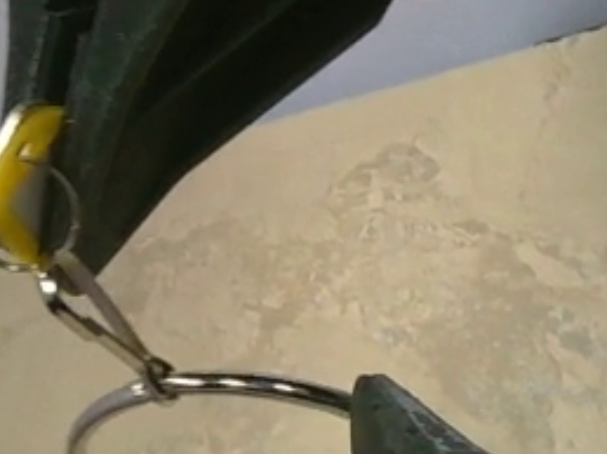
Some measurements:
<question>distance camera pixel 231,22
Use cm. Number only.</question>
<answer>14.3</answer>
<question>Does pixel 354,107 lie beyond 200 centimeters of the camera? Answer yes or no.</question>
<answer>no</answer>
<question>I want the one farther from the camera, pixel 485,118 or pixel 321,344.</question>
<answer>pixel 485,118</answer>
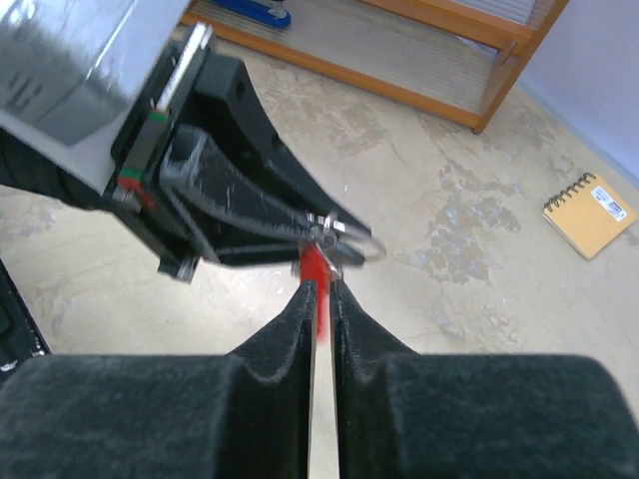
<question>distance camera pixel 78,272
Use cm. Number only.</question>
<answer>44.2</answer>
<question>Does pixel 597,235 lie beyond 80 centimeters of the camera? Answer yes or no.</question>
<answer>no</answer>
<question>I want the one farther from the camera, pixel 75,178 or pixel 16,110.</question>
<answer>pixel 75,178</answer>
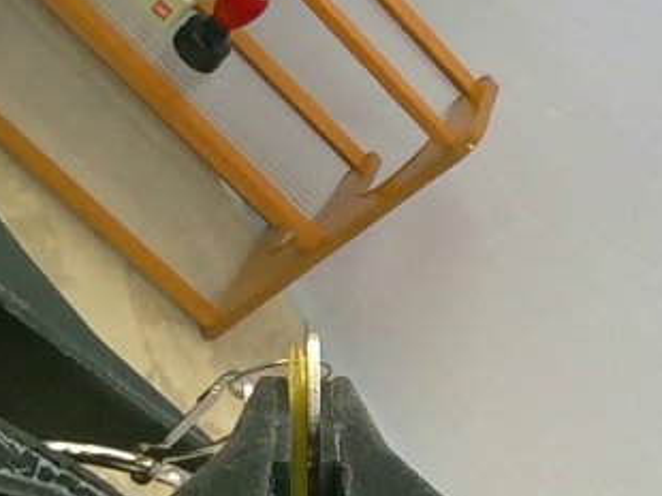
<question>distance camera pixel 257,127
Use cm. Number only.</question>
<answer>67.9</answer>
<question>Does pixel 449,152 lie beyond 97 centimeters of the camera? Answer yes or no.</question>
<answer>no</answer>
<question>I want the one farther from the camera, pixel 566,217 or pixel 263,388.</question>
<answer>pixel 566,217</answer>
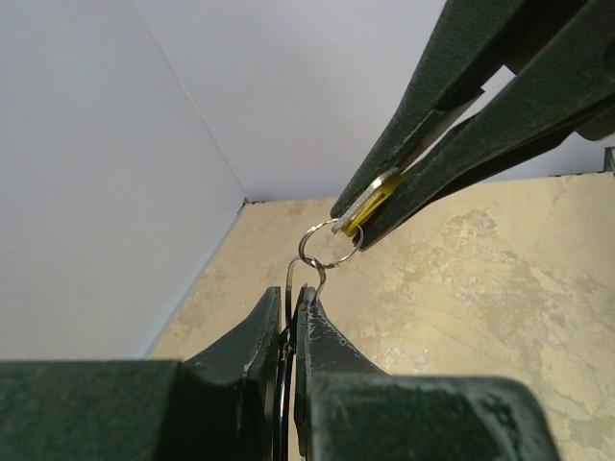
<question>distance camera pixel 600,210
Use cm. Number only.</question>
<answer>52.6</answer>
<question>Does pixel 312,252 lie beyond 100 centimeters of the camera? Answer yes or no.</question>
<answer>no</answer>
<question>I want the one farther from the camera, pixel 332,348 or pixel 109,154.</question>
<answer>pixel 109,154</answer>
